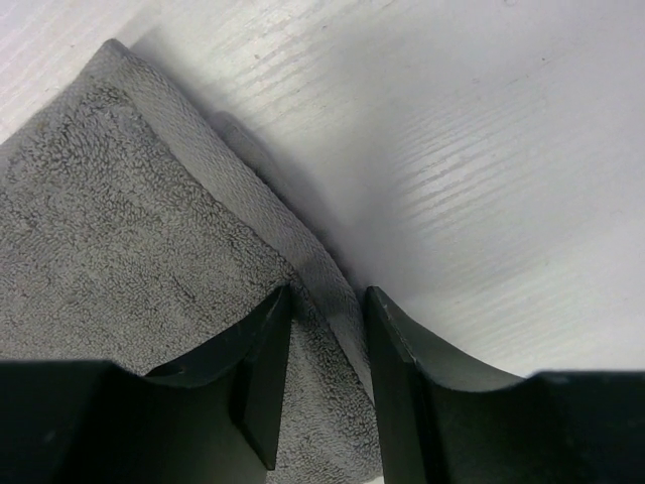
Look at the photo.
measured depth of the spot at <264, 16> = 4.4 inches
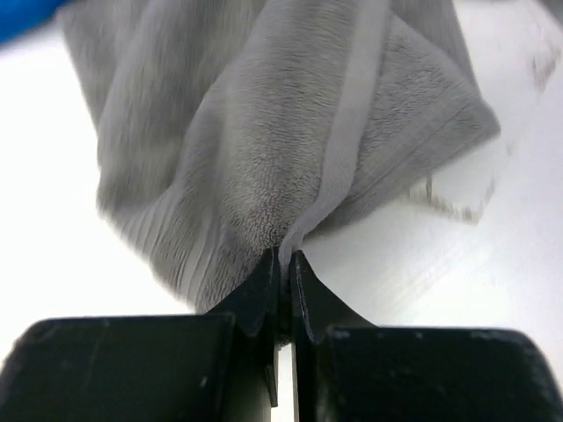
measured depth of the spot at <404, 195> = 6.7 inches
